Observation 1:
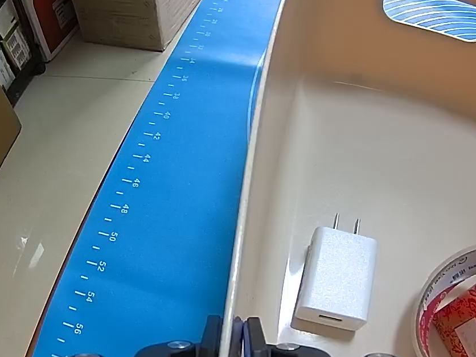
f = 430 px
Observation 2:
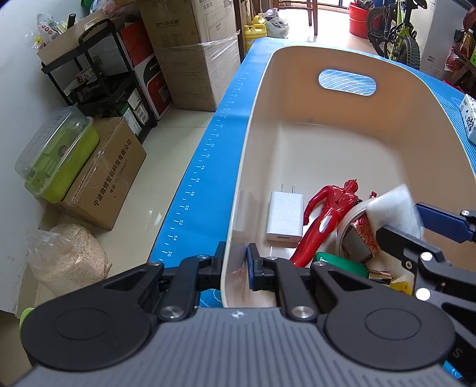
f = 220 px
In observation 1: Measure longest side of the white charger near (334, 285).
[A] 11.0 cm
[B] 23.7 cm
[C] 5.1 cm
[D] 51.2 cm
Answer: [C]
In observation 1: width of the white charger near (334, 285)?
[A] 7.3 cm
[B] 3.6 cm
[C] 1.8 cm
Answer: [B]
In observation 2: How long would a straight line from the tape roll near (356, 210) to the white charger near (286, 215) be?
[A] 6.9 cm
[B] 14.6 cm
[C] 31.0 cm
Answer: [A]
